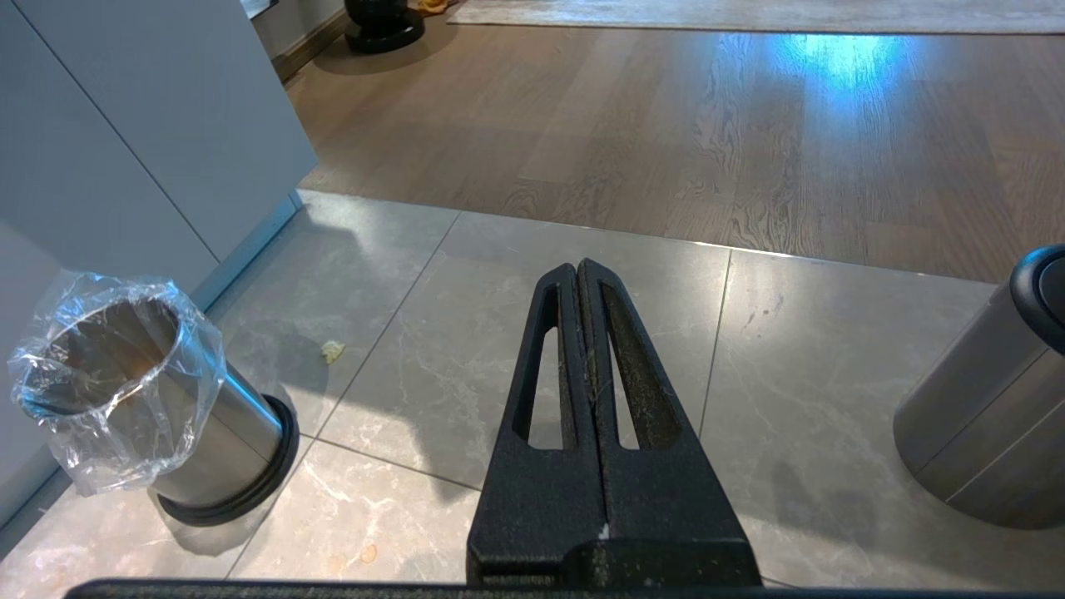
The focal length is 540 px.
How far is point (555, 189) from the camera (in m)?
1.23
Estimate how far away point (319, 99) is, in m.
1.64
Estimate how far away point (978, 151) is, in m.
1.15
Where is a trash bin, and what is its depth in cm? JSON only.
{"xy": [160, 423], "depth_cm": 63.3}
